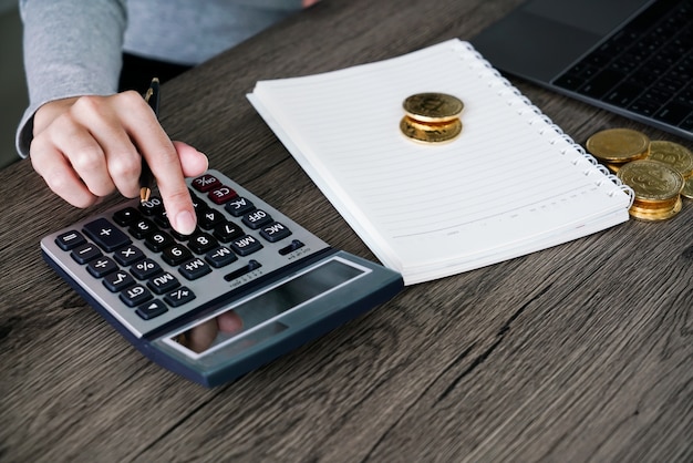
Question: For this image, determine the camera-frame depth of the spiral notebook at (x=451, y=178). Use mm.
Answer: 771 millimeters

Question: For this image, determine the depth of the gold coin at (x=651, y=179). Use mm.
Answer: 764 millimeters

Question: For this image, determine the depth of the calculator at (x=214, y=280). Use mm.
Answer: 680 millimeters

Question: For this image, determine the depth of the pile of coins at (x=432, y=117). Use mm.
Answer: 807 millimeters

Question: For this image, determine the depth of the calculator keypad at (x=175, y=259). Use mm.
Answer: 687 millimeters

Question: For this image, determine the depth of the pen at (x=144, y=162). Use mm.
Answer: 733 millimeters

